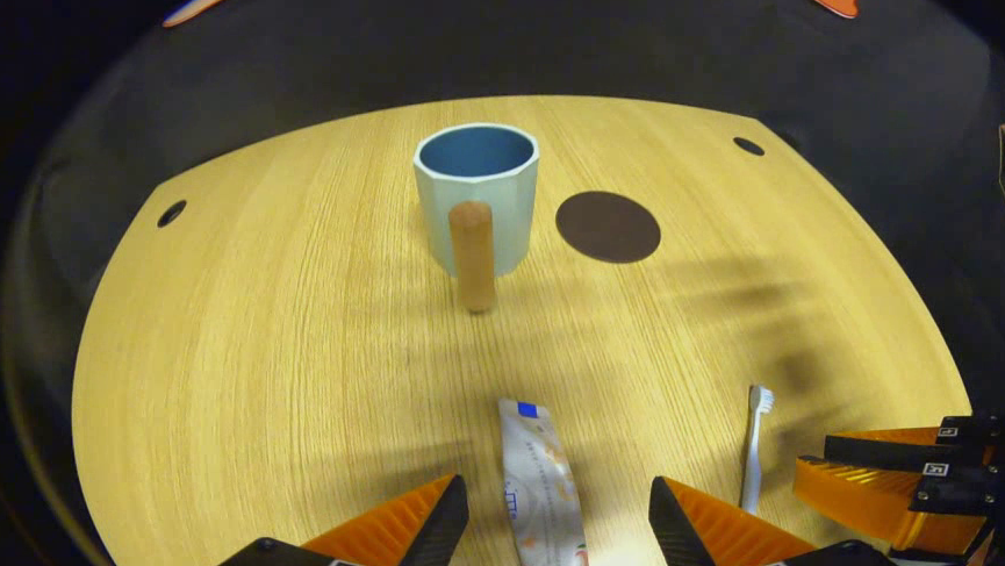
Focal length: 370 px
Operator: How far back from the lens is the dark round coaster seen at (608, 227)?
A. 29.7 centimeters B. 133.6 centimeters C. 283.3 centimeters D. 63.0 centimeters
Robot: A. 29.7 centimeters
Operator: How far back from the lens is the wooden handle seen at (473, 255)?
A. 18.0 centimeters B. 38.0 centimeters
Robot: A. 18.0 centimeters
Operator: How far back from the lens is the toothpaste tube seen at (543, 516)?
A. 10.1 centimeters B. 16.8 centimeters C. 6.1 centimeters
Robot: B. 16.8 centimeters
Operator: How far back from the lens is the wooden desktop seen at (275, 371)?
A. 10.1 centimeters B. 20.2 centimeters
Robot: B. 20.2 centimeters
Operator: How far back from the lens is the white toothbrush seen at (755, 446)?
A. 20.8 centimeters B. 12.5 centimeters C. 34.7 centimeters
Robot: A. 20.8 centimeters
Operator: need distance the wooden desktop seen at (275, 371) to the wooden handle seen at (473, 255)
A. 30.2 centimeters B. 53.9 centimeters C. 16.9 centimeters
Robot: C. 16.9 centimeters
